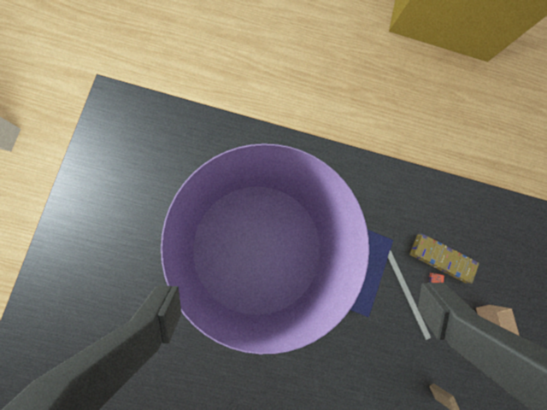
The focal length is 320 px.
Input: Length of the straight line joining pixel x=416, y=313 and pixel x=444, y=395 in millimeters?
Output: Approx. 125 millimeters.
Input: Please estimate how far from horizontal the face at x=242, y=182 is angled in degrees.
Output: Approx. 85°.
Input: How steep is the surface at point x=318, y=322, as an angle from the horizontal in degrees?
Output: Approx. 89°.
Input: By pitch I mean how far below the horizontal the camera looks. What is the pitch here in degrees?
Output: Approx. 79°.
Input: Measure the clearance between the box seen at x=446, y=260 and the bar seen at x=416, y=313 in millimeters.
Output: Approx. 31 millimeters.
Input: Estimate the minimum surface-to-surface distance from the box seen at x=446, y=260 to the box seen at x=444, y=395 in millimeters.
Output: Approx. 180 millimeters.
